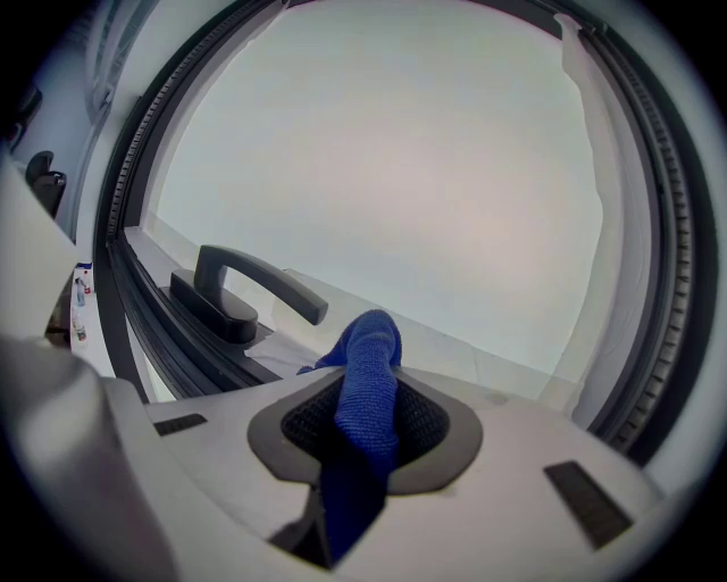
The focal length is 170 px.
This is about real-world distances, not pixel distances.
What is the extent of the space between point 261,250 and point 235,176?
9.8cm

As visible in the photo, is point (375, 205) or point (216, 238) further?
point (216, 238)

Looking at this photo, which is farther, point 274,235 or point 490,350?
point 274,235

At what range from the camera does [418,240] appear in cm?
11.5

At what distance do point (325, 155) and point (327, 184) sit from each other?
2.9cm

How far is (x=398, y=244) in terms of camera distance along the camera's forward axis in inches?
4.65

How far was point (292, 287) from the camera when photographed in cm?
9.8

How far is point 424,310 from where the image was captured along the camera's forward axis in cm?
11.9

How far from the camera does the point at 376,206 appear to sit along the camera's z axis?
0.387 feet

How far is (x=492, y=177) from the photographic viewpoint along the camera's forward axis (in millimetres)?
100

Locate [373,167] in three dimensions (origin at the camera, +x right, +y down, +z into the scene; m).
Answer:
(0.005, -0.090, 0.115)

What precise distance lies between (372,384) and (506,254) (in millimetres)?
126

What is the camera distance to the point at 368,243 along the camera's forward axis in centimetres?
12.2

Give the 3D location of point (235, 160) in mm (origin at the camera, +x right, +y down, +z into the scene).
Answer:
(-146, -140, 138)

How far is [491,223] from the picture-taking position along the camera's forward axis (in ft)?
0.342

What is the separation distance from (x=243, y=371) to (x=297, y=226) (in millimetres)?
114

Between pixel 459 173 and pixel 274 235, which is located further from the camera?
pixel 274 235

